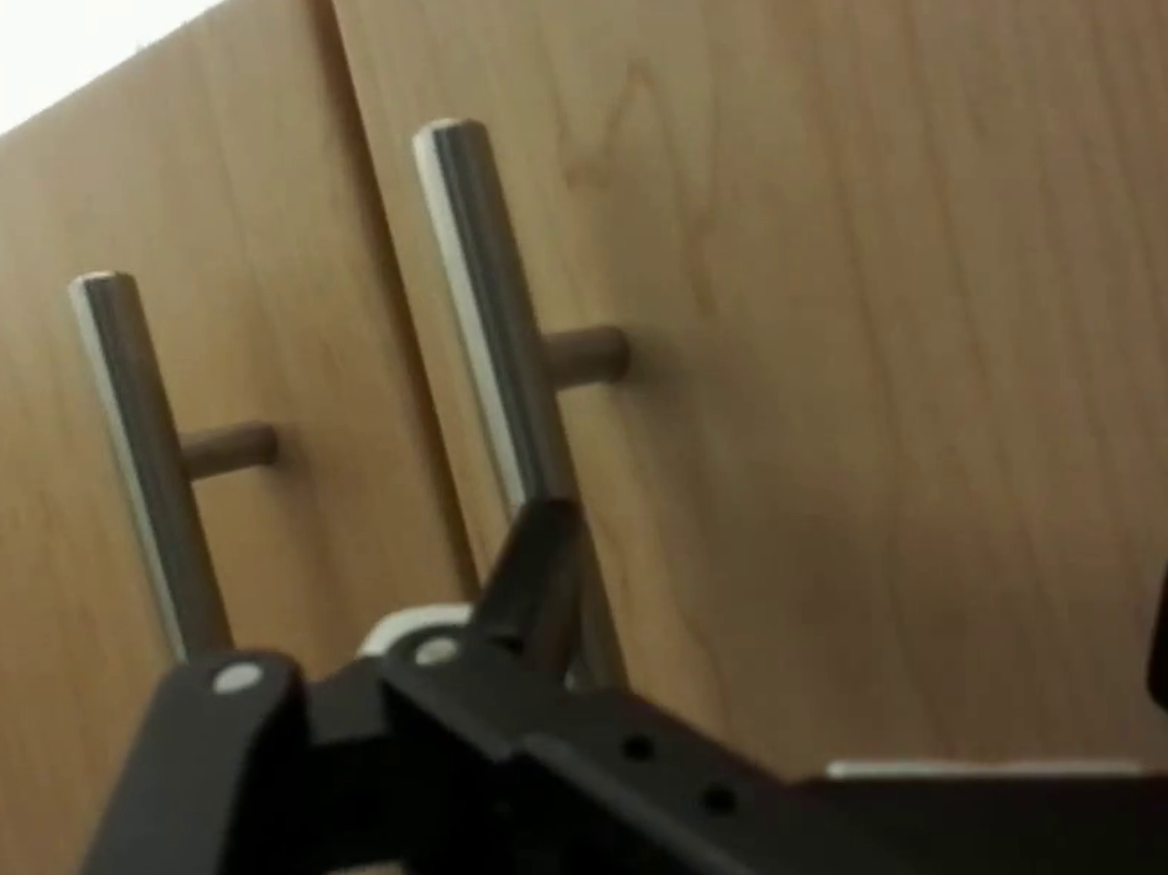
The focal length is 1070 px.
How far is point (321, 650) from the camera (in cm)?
23.1
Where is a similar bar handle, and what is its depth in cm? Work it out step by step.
Pixel: (147, 468)
Edge pixels: (120, 472), (274, 430)
Apparent span = √((274 − 120)² + (472 − 430)²) = 160 px
Actual span ≈ 3.1 cm
Depth = focal length × actual span ÷ apparent span = 1070 × 3.1 ÷ 160 = 20.7 cm
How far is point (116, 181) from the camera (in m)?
0.240
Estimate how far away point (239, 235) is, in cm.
22.3
